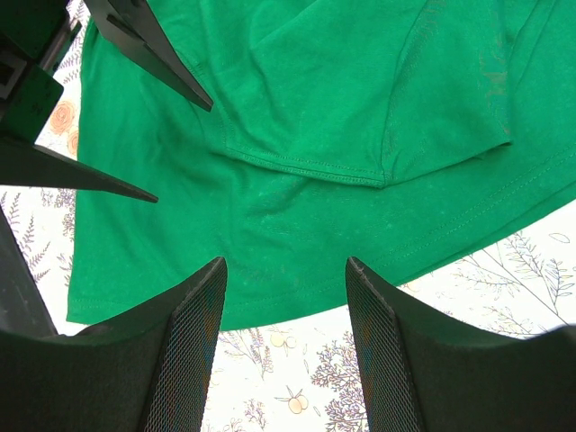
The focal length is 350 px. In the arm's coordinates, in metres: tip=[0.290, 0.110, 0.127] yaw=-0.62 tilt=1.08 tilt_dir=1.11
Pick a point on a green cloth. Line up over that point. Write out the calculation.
Green cloth: at (351, 139)
Where the gripper would land: (331, 274)
Error right in the image: about 0.019 m
Error up in the image: about 0.095 m
Image right, in the arm's axes = (cos(yaw), sin(yaw)) = (cos(-0.62), sin(-0.62)) = (0.814, -0.581)
Image up, in the arm's axes = (-sin(yaw), cos(yaw)) = (0.581, 0.814)
Move = error right * image right + error up * image up = 0.019 * (0.814, -0.581) + 0.095 * (0.581, 0.814) = (0.071, 0.066) m
New position = tip + move = (0.290, 0.110) + (0.071, 0.066) = (0.361, 0.176) m
Length of the move = sqrt(0.071^2 + 0.066^2) = 0.097 m
Lined up before moving (within 0.02 m)? 0.097 >= 0.02, so no
